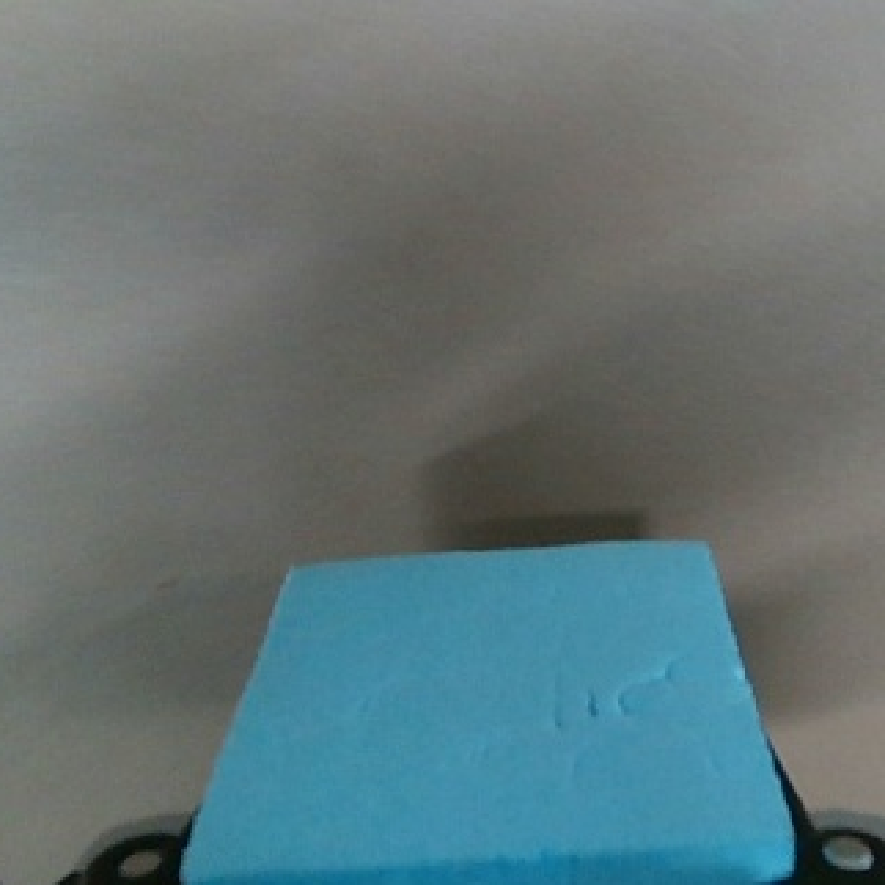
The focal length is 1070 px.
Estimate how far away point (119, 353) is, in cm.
16.1
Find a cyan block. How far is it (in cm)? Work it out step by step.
Pixel: (496, 790)
Opposite edges: (215, 775), (773, 775)
Size in pixels = 773 − 215 = 558 px
Real size ≈ 5.9 cm
Distance from the camera = focal length × real size ÷ size in pixels = 1070 × 5.9 ÷ 558 = 11.3 cm
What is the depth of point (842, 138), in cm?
15.6
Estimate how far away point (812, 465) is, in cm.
17.4
